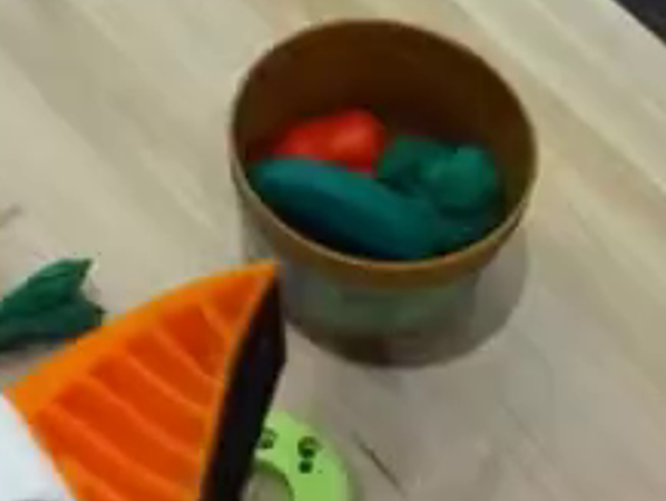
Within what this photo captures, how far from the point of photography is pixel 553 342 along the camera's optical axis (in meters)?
0.569

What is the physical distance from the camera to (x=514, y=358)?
563 millimetres

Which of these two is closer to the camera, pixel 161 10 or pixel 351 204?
pixel 351 204

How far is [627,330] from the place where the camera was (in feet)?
1.886

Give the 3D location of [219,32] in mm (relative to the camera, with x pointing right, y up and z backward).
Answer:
(-63, 125, -663)

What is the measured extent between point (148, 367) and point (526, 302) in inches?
17.37

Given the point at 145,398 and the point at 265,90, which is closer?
the point at 145,398

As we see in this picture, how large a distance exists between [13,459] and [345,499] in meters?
0.378

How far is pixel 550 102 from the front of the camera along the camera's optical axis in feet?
2.140

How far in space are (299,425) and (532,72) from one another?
0.888 ft

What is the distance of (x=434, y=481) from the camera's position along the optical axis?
1.736ft

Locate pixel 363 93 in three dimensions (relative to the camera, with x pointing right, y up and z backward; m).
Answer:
(0.016, 0.080, -0.575)

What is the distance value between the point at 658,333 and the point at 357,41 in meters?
0.216

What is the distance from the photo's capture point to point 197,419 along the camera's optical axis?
0.492 ft

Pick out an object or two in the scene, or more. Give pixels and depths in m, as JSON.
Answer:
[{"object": "bucket", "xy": [382, 176], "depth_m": 0.534}]

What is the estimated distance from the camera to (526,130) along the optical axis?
1.704 ft

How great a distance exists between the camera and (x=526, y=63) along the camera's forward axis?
2.188 ft
